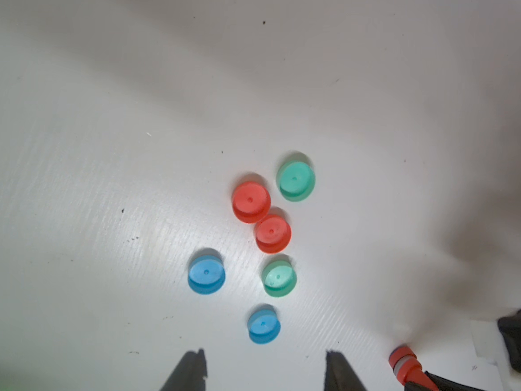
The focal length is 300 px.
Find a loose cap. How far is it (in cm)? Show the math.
Location: (270, 233)
Opposite edges: (258, 247), (287, 222)
Apparent size = sqrt((287 - 258)^2 + (247 - 222)^2) = 38 px
Real size: about 2.7 cm
Depth = focal length * real size / apparent size = 300 * 2.7 / 38 = 21.3 cm
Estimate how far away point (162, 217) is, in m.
0.19
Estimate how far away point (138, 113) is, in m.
0.17
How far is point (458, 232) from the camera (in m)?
0.27
